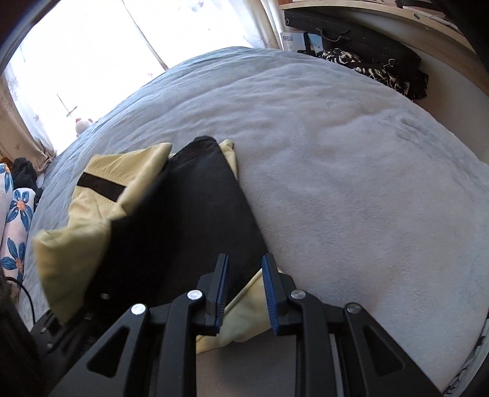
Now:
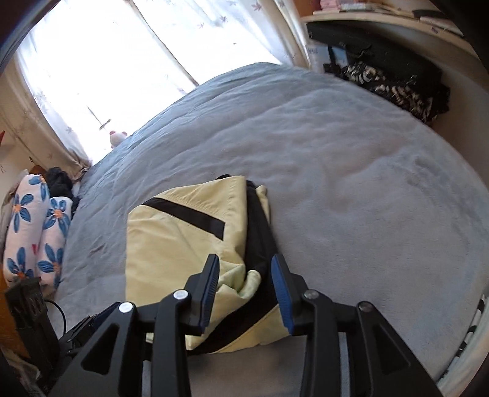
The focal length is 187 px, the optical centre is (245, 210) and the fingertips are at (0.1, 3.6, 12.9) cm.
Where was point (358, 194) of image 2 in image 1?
[346, 144]
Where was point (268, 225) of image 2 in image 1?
[236, 179]
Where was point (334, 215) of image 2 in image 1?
[320, 163]
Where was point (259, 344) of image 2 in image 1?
[232, 342]
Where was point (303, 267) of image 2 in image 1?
[287, 225]
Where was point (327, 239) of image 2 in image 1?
[316, 188]
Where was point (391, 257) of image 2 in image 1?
[400, 206]
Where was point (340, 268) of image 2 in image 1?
[339, 222]
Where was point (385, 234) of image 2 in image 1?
[387, 181]
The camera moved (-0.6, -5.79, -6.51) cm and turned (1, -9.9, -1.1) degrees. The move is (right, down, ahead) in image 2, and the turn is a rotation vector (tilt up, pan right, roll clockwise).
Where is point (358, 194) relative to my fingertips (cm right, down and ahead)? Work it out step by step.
In image 1: (346, 144)
Lens distortion: too large to triangulate
Depth by eye ≈ 25.1 cm
Right of the camera ≈ 17.6 cm
Down from the camera ≈ -2.3 cm
Offset = (right, down, depth) − fingertips = (17.6, -2.3, 25.1) − (0.1, 3.6, 12.9) = (17.5, -5.9, 12.2) cm
Between the fingers? no
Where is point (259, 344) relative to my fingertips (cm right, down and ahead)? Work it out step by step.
In image 1: (232, 342)
Lens distortion: too large to triangulate
Depth by eye ≈ 18.0 cm
Right of the camera ≈ 1.6 cm
Down from the camera ≈ 15.9 cm
Offset = (right, down, depth) − fingertips = (1.6, 15.9, 18.0) − (0.1, 3.6, 12.9) = (1.5, 12.3, 5.1) cm
Between the fingers? no
